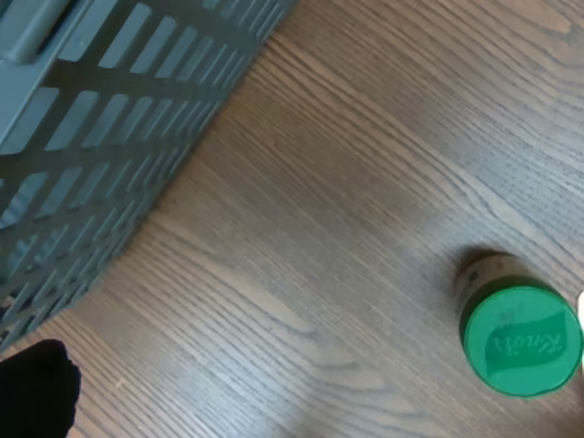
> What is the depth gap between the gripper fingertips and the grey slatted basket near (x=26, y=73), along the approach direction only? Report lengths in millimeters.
69 mm
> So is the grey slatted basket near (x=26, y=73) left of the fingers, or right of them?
Left
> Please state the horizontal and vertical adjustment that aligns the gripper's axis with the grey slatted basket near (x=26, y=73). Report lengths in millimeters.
82 mm left / 37 mm up
